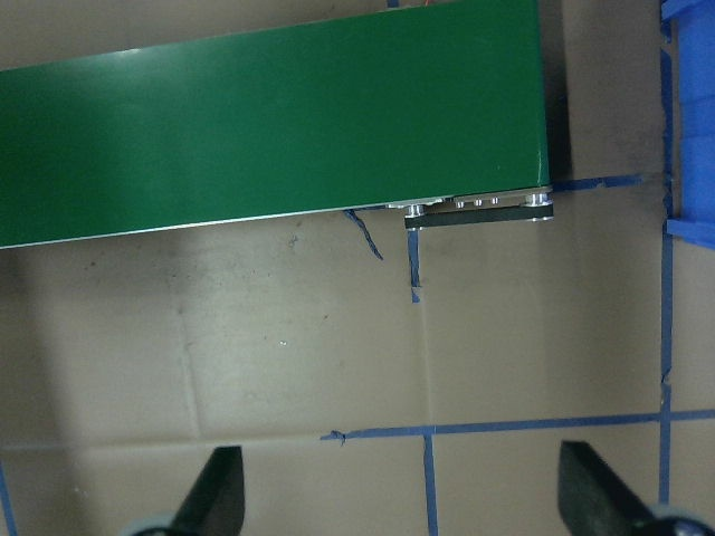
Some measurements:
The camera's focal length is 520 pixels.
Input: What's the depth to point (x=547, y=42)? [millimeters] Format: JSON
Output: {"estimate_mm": 479}
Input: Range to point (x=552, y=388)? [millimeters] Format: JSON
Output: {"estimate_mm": 527}
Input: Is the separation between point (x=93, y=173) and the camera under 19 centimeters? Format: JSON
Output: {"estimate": false}
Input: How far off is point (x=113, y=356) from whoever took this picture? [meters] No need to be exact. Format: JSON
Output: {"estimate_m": 0.56}
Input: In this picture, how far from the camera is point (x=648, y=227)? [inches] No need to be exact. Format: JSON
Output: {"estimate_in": 20}
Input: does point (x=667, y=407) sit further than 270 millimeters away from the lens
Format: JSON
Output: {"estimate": true}
